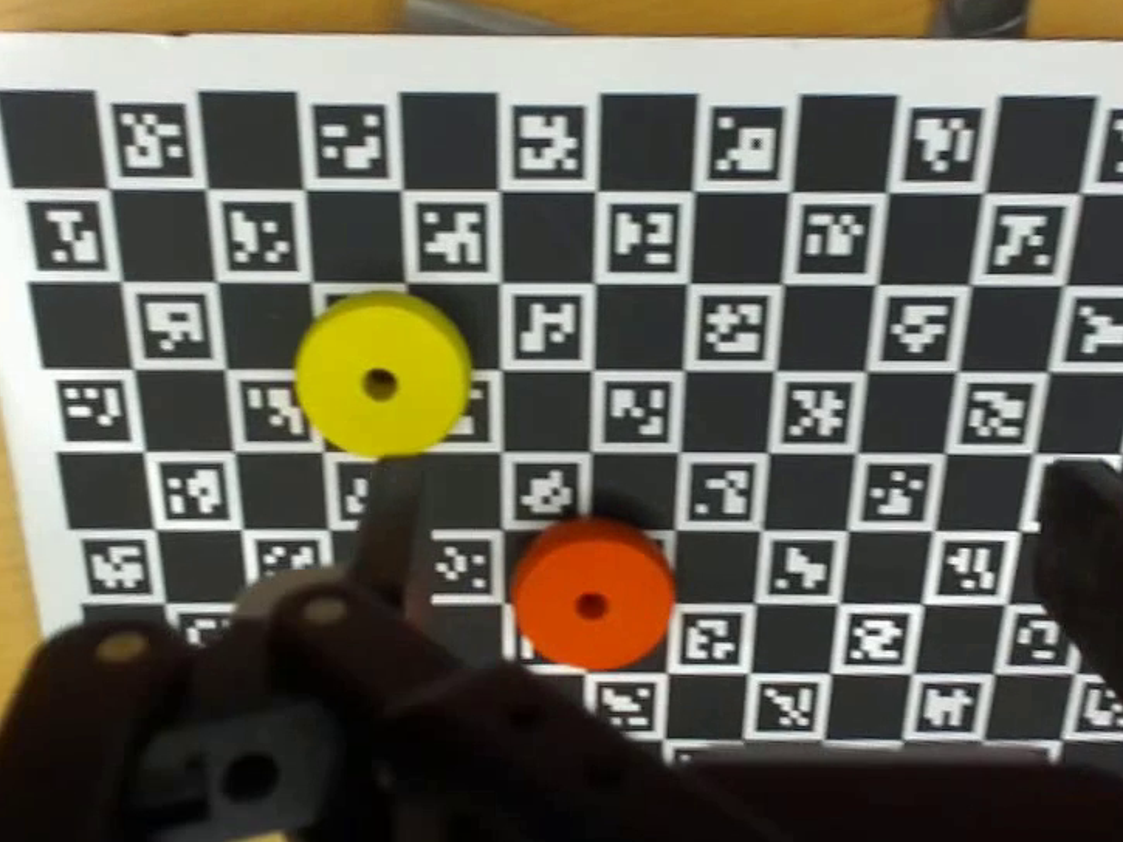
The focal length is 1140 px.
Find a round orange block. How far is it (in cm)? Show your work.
Position in the image: (592, 576)
Endpoints: (511, 594), (674, 594)
Apparent size = 674 − 511 = 163 px
True size ≈ 3.7 cm
Distance = focal length × true size ÷ apparent size = 1140 × 3.7 ÷ 163 = 25.9 cm
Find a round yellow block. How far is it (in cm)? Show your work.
Position in the image: (378, 362)
Endpoints: (296, 375), (470, 375)
Apparent size = 470 − 296 = 174 px
True size ≈ 3.6 cm
Distance = focal length × true size ÷ apparent size = 1140 × 3.6 ÷ 174 = 23.6 cm
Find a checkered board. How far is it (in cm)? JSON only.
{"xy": [840, 274], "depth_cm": 24.0}
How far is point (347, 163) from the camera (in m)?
0.231
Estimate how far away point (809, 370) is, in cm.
24.8
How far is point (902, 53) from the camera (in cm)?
22.3
